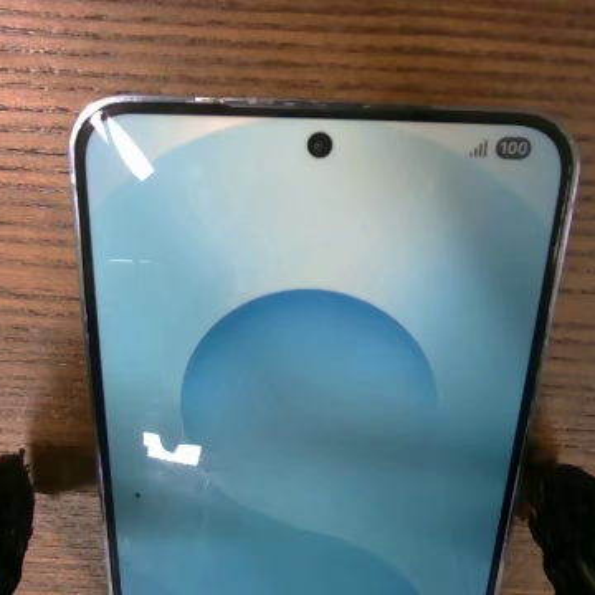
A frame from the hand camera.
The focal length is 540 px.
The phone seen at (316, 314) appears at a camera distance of 8.4 cm.
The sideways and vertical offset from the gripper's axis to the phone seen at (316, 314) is 0.5 cm right and 3.3 cm up.
